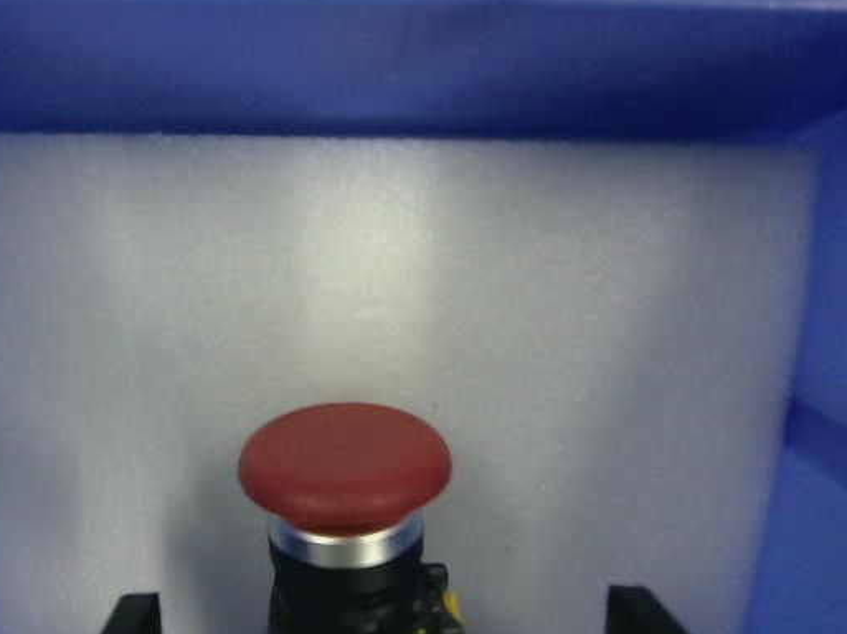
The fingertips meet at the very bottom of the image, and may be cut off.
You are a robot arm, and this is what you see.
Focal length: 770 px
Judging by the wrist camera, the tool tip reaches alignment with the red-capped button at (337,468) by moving up.
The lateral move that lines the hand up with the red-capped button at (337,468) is 0.9 centimeters to the left.
